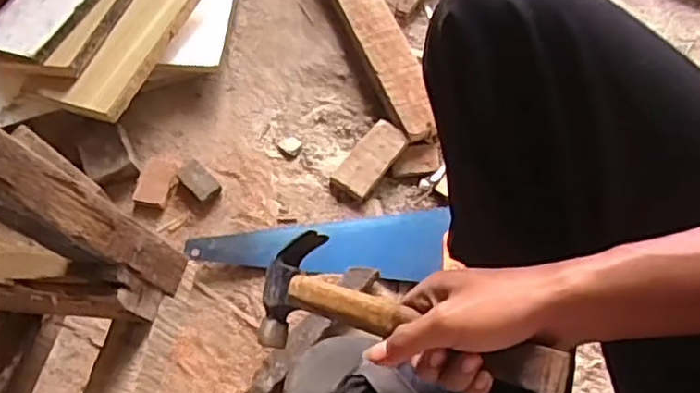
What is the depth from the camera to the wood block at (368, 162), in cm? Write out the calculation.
Edges: (397, 128), (338, 198)
True span across the line of sight: about 11.8 cm
Span in the image = sqrt((397 - 338)^2 + (198 - 128)^2) = 92 px
Focal length: about 650 px
Distance = focal length * true span / span in the image = 650 * 11.8 / 92 = 83.4 cm
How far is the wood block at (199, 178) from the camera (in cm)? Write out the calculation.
Edges: (182, 163), (217, 196)
True span across the line of sight: about 6.0 cm
Span in the image = sqrt((217 - 182)^2 + (196 - 163)^2) = 48 px
Distance = focal length * true span / span in the image = 650 * 6.0 / 48 = 81.2 cm
